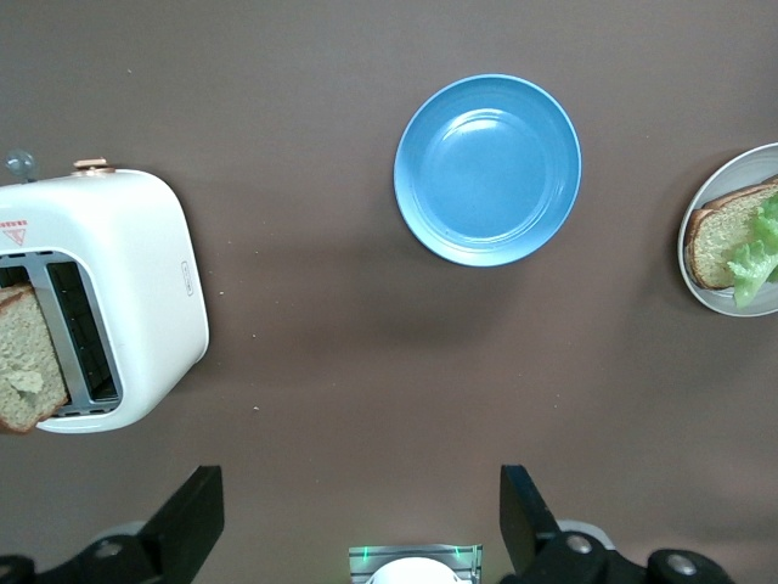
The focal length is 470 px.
If the gripper moved sideways into the white toaster, which side of the gripper, left or right, would trail behind the contact, as the camera sees it?
Right
Is it false that the white toaster sits right of the photo's centre?
Yes
